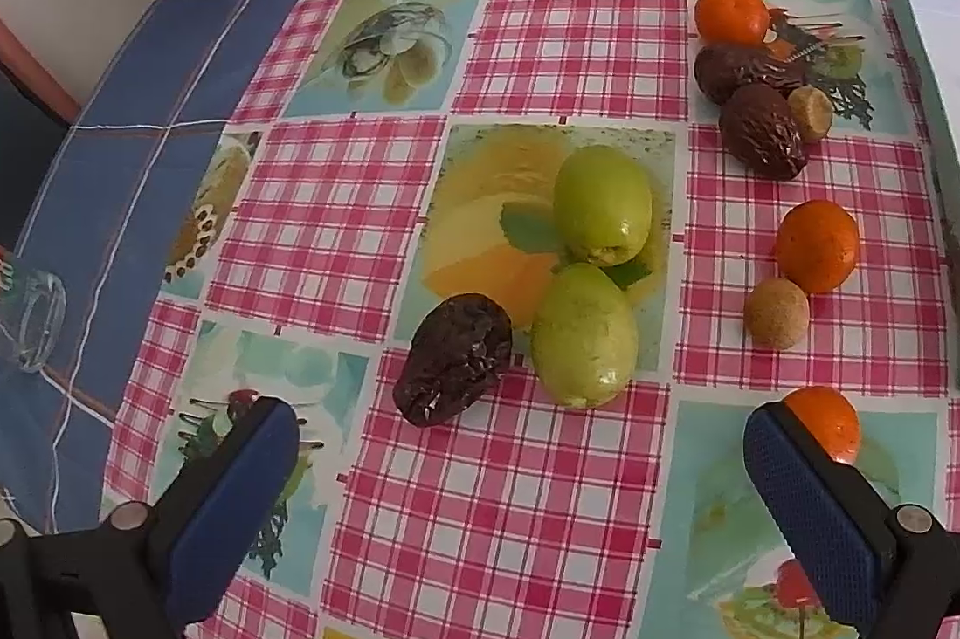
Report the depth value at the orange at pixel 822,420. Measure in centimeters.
15.1 centimeters.
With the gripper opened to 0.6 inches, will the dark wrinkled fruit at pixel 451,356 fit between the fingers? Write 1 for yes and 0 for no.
0
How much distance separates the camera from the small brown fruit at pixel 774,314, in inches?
7.1 inches.
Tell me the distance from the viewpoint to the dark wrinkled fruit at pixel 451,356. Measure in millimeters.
195 millimeters.
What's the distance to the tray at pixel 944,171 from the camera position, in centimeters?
18.9 centimeters.
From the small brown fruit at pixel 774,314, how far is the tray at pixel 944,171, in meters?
0.121 meters.
